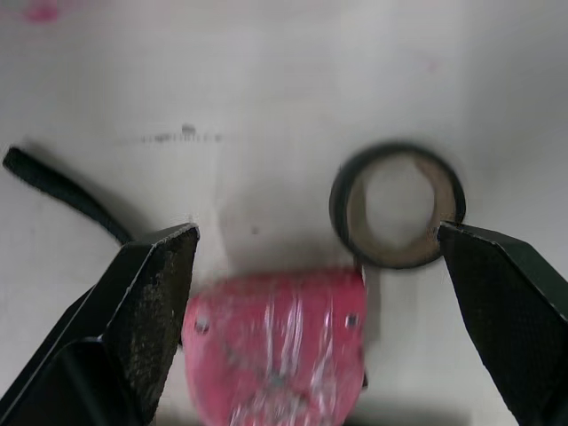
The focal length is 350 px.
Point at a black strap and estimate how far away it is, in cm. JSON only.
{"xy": [62, 190], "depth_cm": 10.5}
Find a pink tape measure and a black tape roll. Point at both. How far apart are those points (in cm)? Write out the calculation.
Pink tape measure: pixel (276, 342), depth ≈ 10.6 cm
Black tape roll: pixel (396, 205), depth ≈ 11.4 cm
Gap in the image plane ≈ 5.8 cm
Depth gap = 11.4 - 10.6 = 0.8 cm
Total distance = sqrt(gap in the image plane^2 + depth gap^2) = sqrt(5.8^2 + 0.8^2) = 5.9 cm
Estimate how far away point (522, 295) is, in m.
0.065
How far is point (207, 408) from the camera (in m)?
0.107
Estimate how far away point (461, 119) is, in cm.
11.1
